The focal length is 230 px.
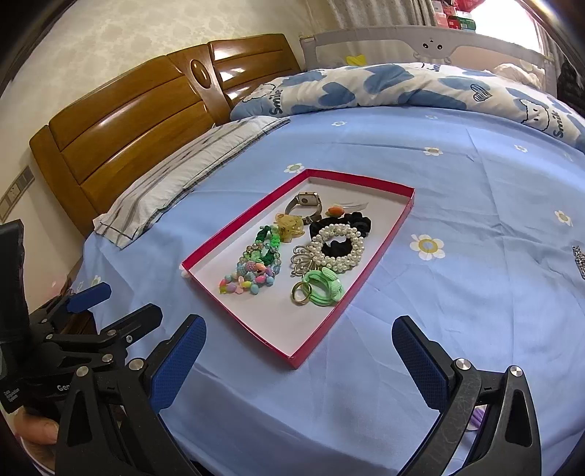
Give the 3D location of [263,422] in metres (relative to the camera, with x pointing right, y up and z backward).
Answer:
(-0.028, -0.141, -0.146)

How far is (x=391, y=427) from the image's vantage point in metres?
0.122

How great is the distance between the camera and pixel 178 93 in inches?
29.95

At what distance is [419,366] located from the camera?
7.6 cm

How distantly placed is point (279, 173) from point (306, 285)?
12.80 inches

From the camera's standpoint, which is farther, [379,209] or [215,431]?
[379,209]

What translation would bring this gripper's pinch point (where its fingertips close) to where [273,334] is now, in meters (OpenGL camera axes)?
(-0.025, -0.047, -0.083)

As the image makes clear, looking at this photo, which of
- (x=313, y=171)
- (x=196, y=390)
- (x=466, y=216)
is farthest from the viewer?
(x=313, y=171)

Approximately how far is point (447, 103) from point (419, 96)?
0.111 meters

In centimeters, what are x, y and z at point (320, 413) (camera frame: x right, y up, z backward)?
(1.8, -13.0, -14.5)

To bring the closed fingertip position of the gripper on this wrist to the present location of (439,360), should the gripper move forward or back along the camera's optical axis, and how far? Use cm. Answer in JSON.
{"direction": "back", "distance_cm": 6.3}

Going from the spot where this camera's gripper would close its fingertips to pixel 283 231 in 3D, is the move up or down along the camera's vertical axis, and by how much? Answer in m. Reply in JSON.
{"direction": "up", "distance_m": 0.063}

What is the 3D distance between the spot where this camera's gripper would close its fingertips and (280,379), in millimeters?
90

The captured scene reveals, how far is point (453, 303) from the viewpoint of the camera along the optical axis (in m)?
0.183

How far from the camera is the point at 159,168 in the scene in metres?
0.682

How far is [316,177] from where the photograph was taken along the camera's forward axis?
41.2 centimetres

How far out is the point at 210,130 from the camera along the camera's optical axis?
0.913m

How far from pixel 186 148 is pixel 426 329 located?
964mm

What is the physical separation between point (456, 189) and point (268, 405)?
1.316 feet

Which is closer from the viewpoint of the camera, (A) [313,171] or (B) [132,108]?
(A) [313,171]

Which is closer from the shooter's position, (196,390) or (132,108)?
(196,390)

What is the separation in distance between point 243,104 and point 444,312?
109.6 centimetres

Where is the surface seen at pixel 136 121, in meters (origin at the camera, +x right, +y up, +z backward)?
(-0.686, 0.554, -0.652)

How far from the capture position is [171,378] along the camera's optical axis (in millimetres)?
67

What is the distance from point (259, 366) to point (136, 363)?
144 mm

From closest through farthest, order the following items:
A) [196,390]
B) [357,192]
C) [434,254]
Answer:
[196,390] < [434,254] < [357,192]

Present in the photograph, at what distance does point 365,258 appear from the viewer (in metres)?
0.256
